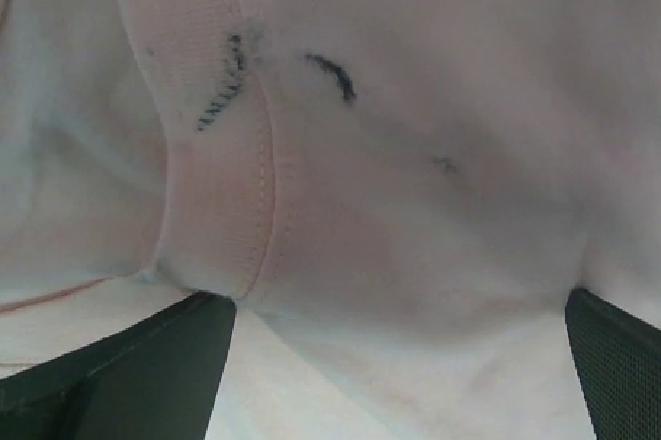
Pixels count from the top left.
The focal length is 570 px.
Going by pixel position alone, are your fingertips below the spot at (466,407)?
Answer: no
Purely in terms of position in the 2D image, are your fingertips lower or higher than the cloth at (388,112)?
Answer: lower
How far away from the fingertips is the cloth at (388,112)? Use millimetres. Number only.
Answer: 55
